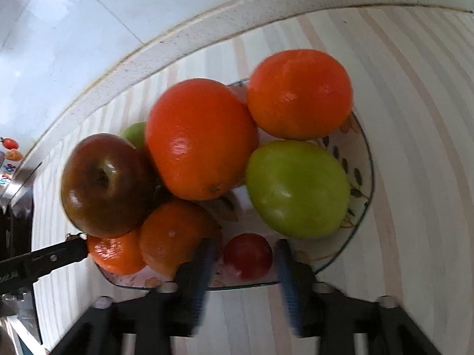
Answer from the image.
Question: For grasp planning, which is the physically smaller object: the green fruit @ x=296, y=188 or the small red fruit @ x=248, y=255?
Answer: the small red fruit

Question: Left or right: which way does the green fruit @ x=296, y=188 travel to reach the dark apple in this shot?
Answer: left

Question: in the image, relative to the bowl @ x=363, y=210, is the dark apple left or right?
Answer: left

Question: Judging by the image, which way, down or up, should the small red fruit @ x=248, y=255 go to reach the green fruit @ x=296, y=188?
Answer: up

Question: Horizontally in the photo, is the path from the small red fruit @ x=248, y=255 to the bowl @ x=363, y=210 to the right or to the left?
Answer: right

Question: To land on the dark apple, should the small red fruit @ x=248, y=255 move up or down on screen?
Answer: up

